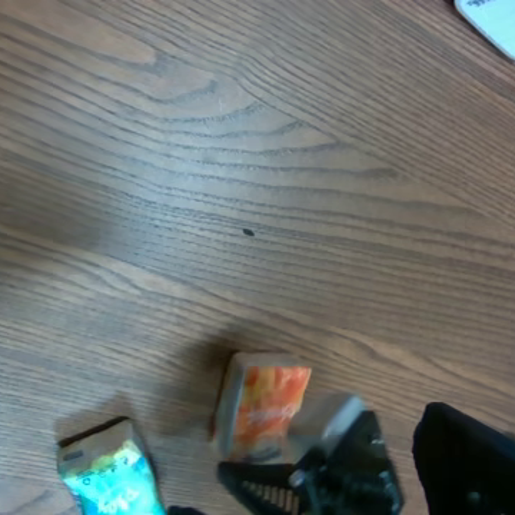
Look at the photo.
how much left or right till im lined up with the teal packet at <102, 462>
Left by 54 millimetres.
Guess how far the teal packet at <102, 462> is from the lens.
280 millimetres.
Teleop check: in the wrist view, should I jog up or down to line up with the teal packet at <102, 462>, and how far?
Down by 161 millimetres.
